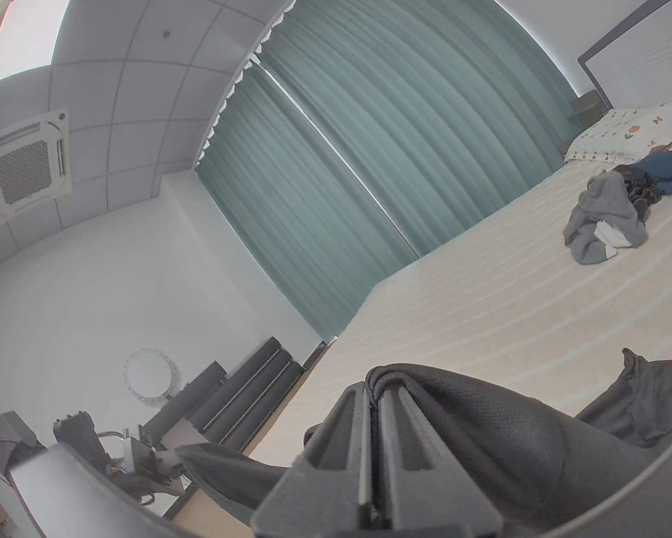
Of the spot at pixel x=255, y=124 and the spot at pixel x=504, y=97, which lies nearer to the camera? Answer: the spot at pixel x=504, y=97
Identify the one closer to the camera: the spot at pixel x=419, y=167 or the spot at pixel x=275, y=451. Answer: the spot at pixel x=275, y=451
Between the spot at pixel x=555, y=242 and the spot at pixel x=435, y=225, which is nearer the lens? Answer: the spot at pixel x=555, y=242
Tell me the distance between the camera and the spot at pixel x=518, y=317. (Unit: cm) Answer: 39.3 cm
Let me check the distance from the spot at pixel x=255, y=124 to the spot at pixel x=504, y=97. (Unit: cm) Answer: 216.7 cm
